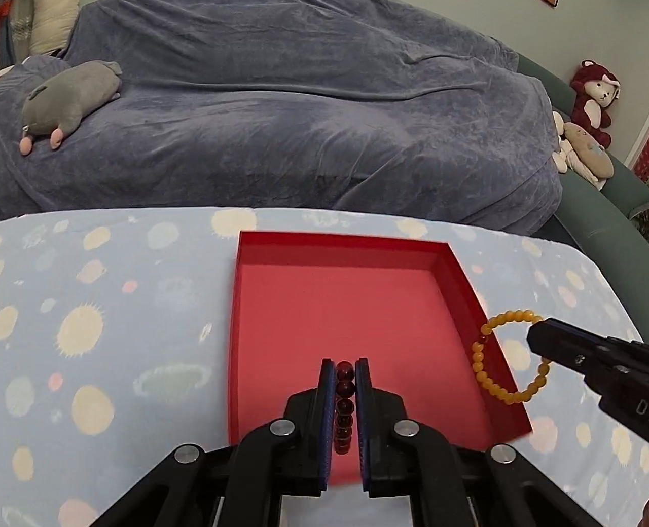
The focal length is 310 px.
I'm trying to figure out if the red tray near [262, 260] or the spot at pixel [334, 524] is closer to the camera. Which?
spot at pixel [334, 524]

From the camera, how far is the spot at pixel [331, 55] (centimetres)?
96.6

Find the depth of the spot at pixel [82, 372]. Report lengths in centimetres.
21.3

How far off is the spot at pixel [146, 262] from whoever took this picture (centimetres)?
31.9

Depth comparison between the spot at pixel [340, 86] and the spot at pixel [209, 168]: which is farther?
spot at pixel [340, 86]

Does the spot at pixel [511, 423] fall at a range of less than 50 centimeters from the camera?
yes

